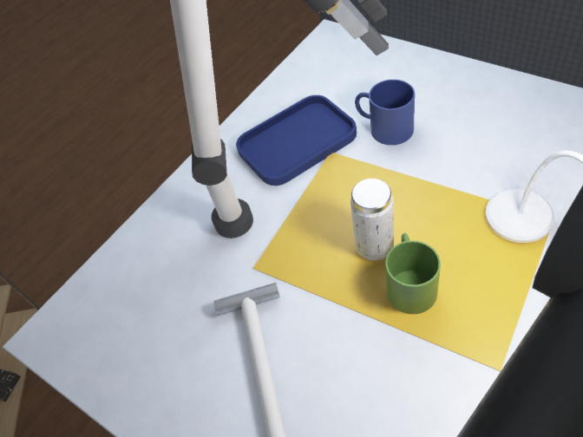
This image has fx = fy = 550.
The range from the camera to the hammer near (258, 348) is 87.2 cm.
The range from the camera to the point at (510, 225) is 93.9 cm.
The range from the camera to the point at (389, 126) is 108.3 cm.
